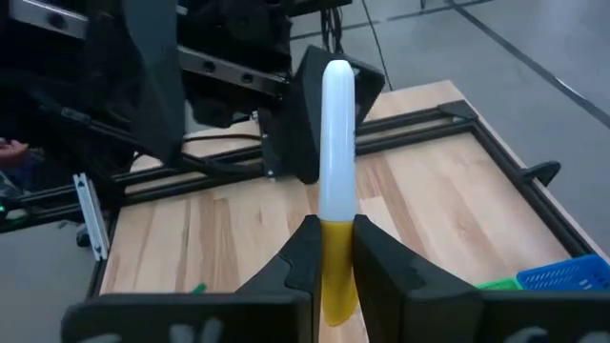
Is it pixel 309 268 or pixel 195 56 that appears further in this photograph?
pixel 195 56

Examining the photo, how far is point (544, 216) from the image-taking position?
0.485m

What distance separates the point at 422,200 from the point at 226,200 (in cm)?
35.6

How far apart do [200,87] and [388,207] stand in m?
0.431

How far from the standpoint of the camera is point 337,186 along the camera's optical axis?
0.322 ft

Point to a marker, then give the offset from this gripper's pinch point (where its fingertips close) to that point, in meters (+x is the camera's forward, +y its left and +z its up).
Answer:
(335, 143), offset (-0.010, 0.001, 0.028)

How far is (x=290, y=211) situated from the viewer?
551 mm

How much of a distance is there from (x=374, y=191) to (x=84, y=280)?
1.973ft

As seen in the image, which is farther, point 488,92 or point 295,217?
point 488,92

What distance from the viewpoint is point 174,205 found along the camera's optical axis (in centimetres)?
58.7

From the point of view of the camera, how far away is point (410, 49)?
2.406 m

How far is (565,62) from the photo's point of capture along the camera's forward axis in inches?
82.28

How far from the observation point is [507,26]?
8.069ft

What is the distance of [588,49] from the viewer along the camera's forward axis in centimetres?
215.2

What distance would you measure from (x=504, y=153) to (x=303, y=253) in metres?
0.617

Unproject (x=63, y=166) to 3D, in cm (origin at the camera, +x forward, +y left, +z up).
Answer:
(49.6, 39.4, 1.0)

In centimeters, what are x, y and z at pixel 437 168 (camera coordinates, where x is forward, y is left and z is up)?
(57.6, -24.5, 0.8)

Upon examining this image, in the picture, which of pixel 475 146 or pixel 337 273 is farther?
pixel 475 146
